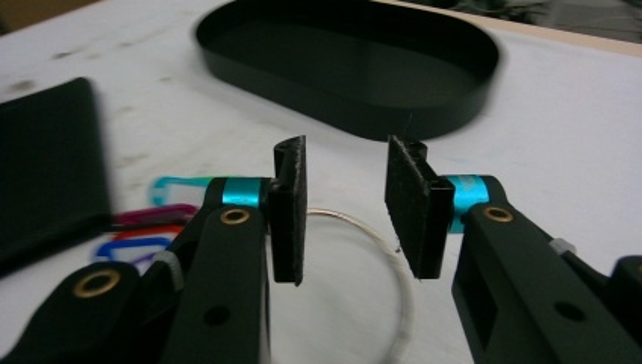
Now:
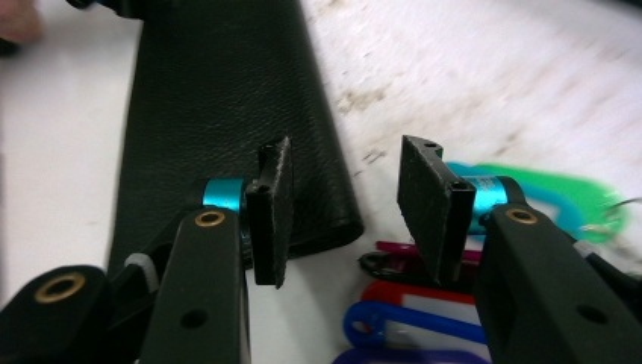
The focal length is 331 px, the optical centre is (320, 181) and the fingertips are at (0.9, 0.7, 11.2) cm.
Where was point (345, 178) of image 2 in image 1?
[111, 198]
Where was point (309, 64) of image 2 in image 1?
[97, 145]
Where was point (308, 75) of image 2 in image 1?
[94, 150]
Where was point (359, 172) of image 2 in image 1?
[123, 195]
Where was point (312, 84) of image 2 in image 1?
[98, 153]
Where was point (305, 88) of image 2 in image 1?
[89, 158]
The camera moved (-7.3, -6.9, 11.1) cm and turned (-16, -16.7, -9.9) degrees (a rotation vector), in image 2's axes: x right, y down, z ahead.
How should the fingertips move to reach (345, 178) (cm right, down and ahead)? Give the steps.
In image 1: (111, 198)
Lens distortion: small
Corrected for the turn = (111, 198) rotated by (16, 16.7, 9.9) degrees = (231, 82)
Shift in x = 231 - 345 = -114 px
Pixels from centre = 231 - 320 = -89 px
Depth = (focal length * move right - pixels from centre * move ahead) / shift = (331 * (-7.3) - (-89) * 11.1) / (-114) = (-2416.3 - (-987.9)) / (-114) = -1428.4 / (-114) = 12.5 cm
Right of the camera = (x - centre x) * depth / focal length = (345 - 320) * 12.5 / 331 = 0.9 cm
Down from the camera = (y - centre y) * depth / focal length = (178 - 181) * 12.5 / 331 = -0.1 cm
Offset = (right, down, depth) - fingertips = (0.9, -0.1, 12.5) - (0.9, 0.7, 11.2) = (0.0, -0.8, 1.3) cm
Would closing now pinch that exact spot? maybe
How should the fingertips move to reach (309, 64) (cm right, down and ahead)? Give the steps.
In image 1: (97, 145)
Lens distortion: small
Corrected for the turn = (97, 145) rotated by (16, 16.7, 9.9) degrees = (222, 29)
Shift in x = 222 - 309 = -87 px
Pixels from centre = 222 - 320 = -98 px
Depth = (focal length * move right - pixels from centre * move ahead) / shift = (331 * (-7.3) - (-98) * 11.1) / (-87) = (-2416.3 - (-1087.8)) / (-87) = -1328.5 / (-87) = 15.3 cm
Right of the camera = (x - centre x) * depth / focal length = (309 - 320) * 15.3 / 331 = -0.5 cm
Down from the camera = (y - centre y) * depth / focal length = (64 - 181) * 15.3 / 331 = -5.4 cm
Offset = (right, down, depth) - fingertips = (-0.5, -5.4, 15.3) - (0.9, 0.7, 11.2) = (-1.4, -6.1, 4.1) cm
Would closing now pinch that exact spot? no
